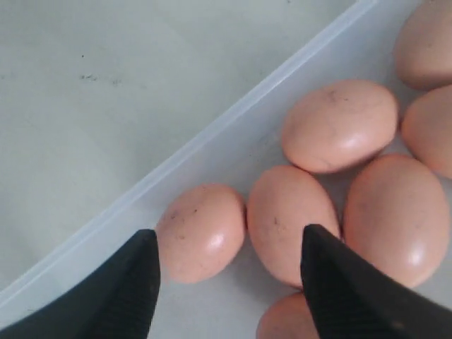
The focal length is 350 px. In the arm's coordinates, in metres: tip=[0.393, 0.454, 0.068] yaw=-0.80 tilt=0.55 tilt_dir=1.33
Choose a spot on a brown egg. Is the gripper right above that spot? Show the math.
Brown egg: at (396, 213)
Going straight down, the gripper lands at: (256, 237)
Gap right in the picture ~ 0.060 m
Gap up in the picture ~ 0.014 m
Picture right, in the arm's axes = (cos(yaw), sin(yaw)) = (cos(-0.80), sin(-0.80)) = (0.697, -0.717)
Picture up, in the arm's axes = (-sin(yaw), cos(yaw)) = (0.717, 0.697)
Move = gap right * picture right + gap up * picture up = 0.060 * (0.697, -0.717) + 0.014 * (0.717, 0.697) = (0.052, -0.033) m
New position = tip + move = (0.393, 0.454) + (0.052, -0.033) = (0.445, 0.421) m
Length of the move = sqrt(0.052**2 + (-0.033)**2) = 0.062 m
Lined up (within 0.02 m)? 0.062 >= 0.02, so no
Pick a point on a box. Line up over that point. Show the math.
Box: at (237, 147)
Going straight down, the gripper lands at: (256, 237)
Gap right in the picture ~ -0.022 m
Gap up in the picture ~ 0.049 m
Picture right, in the arm's axes = (cos(yaw), sin(yaw)) = (cos(-0.80), sin(-0.80)) = (0.697, -0.717)
Picture up, in the arm's axes = (-sin(yaw), cos(yaw)) = (0.717, 0.697)
Move = gap right * picture right + gap up * picture up = -0.022 * (0.697, -0.717) + 0.049 * (0.717, 0.697) = (0.020, 0.050) m
New position = tip + move = (0.393, 0.454) + (0.020, 0.050) = (0.413, 0.504) m
Length of the move = sqrt(0.020**2 + 0.050**2) = 0.054 m
Lined up before the move (within 0.02 m)? 0.054 >= 0.02, so no
